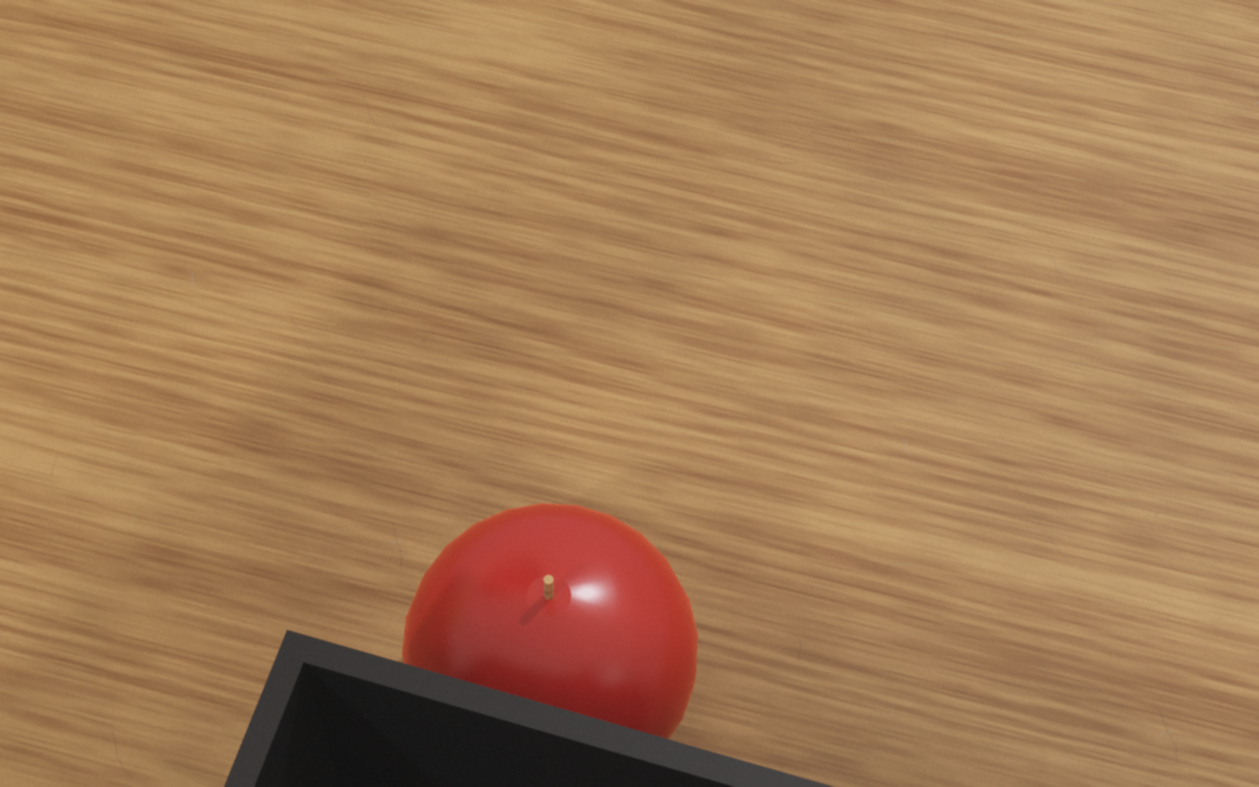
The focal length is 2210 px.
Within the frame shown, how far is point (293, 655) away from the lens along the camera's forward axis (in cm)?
51.6

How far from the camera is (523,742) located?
518 millimetres

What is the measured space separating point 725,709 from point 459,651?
0.100 m

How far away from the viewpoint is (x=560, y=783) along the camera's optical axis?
53.7 centimetres

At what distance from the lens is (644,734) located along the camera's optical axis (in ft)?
1.668

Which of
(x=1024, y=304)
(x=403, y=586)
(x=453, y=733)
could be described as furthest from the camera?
(x=1024, y=304)

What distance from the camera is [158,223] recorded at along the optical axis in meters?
0.716

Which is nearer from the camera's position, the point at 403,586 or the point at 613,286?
the point at 403,586

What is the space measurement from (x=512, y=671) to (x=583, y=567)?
0.034m

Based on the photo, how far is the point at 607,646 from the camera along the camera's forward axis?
572 millimetres

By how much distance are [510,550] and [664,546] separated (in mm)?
91

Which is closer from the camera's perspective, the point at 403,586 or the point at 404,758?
the point at 404,758

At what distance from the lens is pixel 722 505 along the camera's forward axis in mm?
671

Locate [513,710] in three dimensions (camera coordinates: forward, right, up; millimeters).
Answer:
(510, -27, -73)

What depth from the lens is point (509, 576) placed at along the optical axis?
22.75 inches

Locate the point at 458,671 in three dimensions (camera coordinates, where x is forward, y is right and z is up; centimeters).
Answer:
(57.4, -4.4, -7.2)

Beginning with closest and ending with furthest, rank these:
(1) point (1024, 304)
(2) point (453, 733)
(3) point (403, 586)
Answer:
1. (2) point (453, 733)
2. (3) point (403, 586)
3. (1) point (1024, 304)

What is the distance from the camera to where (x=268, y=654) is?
64.4 centimetres

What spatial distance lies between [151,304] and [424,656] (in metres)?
0.182

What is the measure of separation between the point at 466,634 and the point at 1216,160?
12.60 inches

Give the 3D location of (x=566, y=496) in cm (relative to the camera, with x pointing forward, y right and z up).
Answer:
(67.1, -1.9, -3.1)

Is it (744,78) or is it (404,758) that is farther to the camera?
(744,78)

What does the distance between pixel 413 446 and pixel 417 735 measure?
0.517ft
